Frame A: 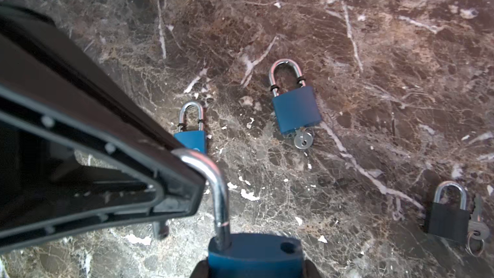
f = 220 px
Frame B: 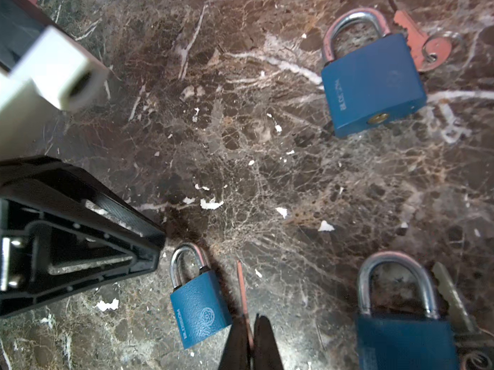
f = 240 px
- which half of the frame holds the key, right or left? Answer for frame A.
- Right
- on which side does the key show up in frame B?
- Right
